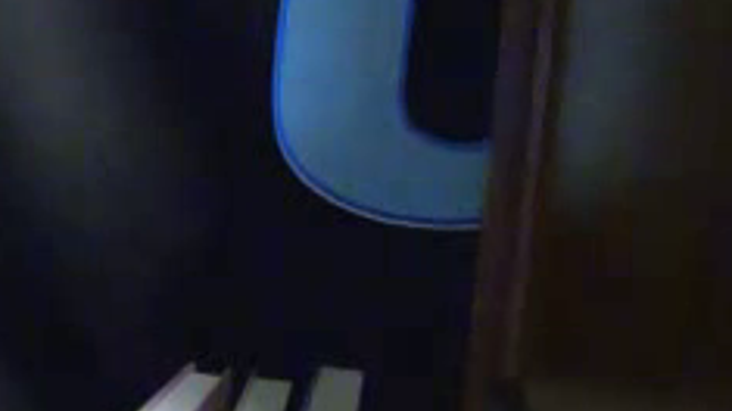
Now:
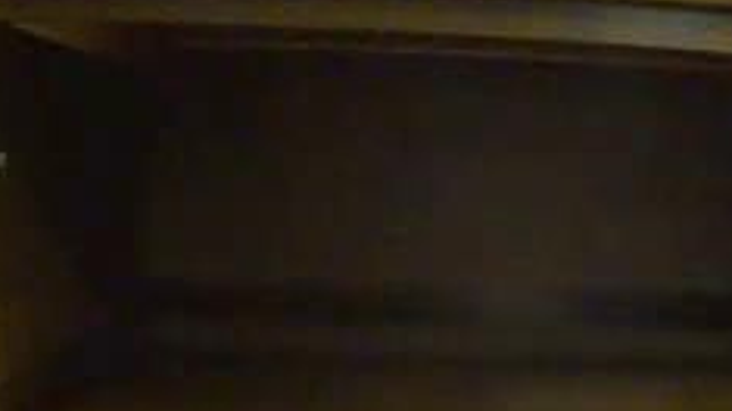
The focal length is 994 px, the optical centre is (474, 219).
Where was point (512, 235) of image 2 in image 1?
out of view
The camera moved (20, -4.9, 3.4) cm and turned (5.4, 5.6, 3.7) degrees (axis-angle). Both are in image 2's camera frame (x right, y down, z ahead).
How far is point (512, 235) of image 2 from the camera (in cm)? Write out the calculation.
Match in image 1: out of view, so can't triangulate
Estimated depth ≈ 72.0 cm
